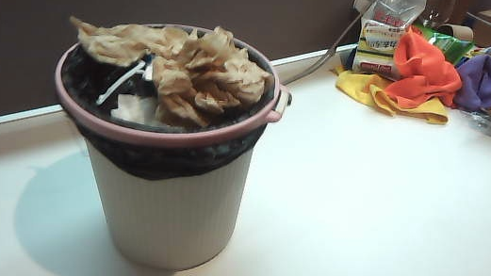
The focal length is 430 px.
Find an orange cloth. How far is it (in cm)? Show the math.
Pixel: (429, 75)
Edges: (396, 64), (455, 91)
Span in pixels = sqrt((455 - 396)^2 + (91 - 64)^2) = 65 px
Actual span ≈ 15.1 cm
Distance = focal length * actual span / span in pixels = 430 * 15.1 / 65 = 99.9 cm
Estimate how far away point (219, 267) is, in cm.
60.0
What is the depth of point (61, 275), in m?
0.570
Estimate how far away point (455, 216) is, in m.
0.722
